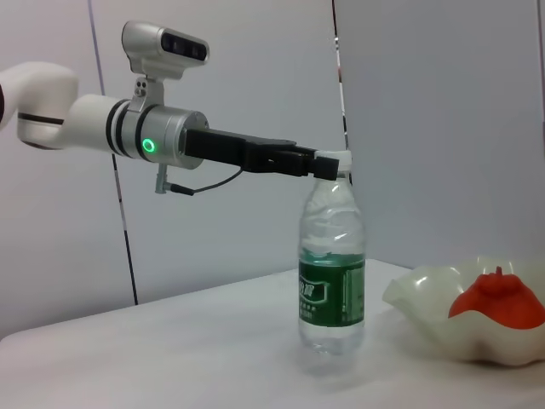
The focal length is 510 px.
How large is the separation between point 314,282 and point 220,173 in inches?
17.74

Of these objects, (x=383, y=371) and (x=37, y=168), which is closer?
(x=383, y=371)

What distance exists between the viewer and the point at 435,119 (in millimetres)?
724

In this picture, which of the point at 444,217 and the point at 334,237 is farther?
the point at 444,217

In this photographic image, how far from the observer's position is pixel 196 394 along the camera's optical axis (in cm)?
48.0

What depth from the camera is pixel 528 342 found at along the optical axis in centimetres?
42.2

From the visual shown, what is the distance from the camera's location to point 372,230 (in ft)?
2.981

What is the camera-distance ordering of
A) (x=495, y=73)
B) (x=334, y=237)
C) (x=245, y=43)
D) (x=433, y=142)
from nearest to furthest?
(x=334, y=237) → (x=495, y=73) → (x=433, y=142) → (x=245, y=43)

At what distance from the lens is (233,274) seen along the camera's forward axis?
891 mm

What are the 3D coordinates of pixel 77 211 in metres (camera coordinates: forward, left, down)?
(0.801, 0.310, 0.009)

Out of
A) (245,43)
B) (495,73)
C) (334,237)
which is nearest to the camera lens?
(334,237)

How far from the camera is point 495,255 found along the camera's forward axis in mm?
664

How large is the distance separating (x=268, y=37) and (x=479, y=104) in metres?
0.385

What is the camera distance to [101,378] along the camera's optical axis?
0.541m

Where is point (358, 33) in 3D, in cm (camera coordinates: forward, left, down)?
(85.7, -13.2, -28.5)

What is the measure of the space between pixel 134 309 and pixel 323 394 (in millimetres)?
419

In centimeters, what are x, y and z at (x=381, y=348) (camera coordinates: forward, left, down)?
(53.7, -10.7, 14.7)

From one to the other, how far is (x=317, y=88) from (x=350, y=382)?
57.5 centimetres

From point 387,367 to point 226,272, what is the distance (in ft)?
1.455

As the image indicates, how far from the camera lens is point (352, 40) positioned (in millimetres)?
873

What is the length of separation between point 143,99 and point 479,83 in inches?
16.25

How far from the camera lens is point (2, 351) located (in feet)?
2.191
